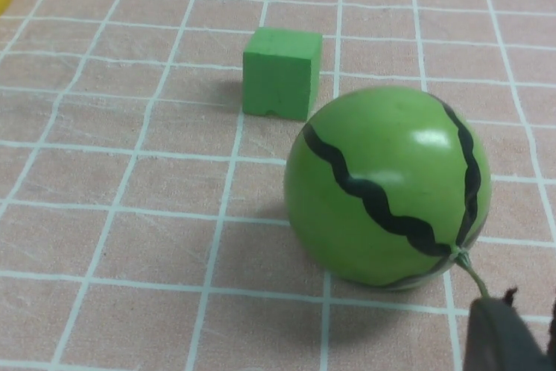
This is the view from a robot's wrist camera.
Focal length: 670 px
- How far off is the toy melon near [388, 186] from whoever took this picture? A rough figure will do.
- I'd say 9 inches.
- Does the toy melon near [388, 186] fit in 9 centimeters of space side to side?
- Yes.
